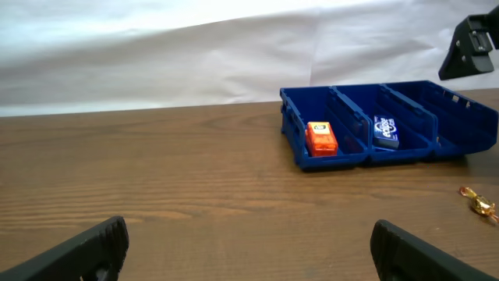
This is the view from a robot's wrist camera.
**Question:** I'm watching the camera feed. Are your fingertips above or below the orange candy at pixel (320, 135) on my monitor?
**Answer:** below

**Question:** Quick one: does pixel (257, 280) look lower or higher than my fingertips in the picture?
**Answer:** lower

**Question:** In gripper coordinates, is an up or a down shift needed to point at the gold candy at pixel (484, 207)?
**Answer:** down

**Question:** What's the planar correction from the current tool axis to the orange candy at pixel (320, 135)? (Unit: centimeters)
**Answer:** right: 9.9 / down: 9.3

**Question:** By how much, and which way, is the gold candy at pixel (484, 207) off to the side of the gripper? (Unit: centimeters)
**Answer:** right: 28.2

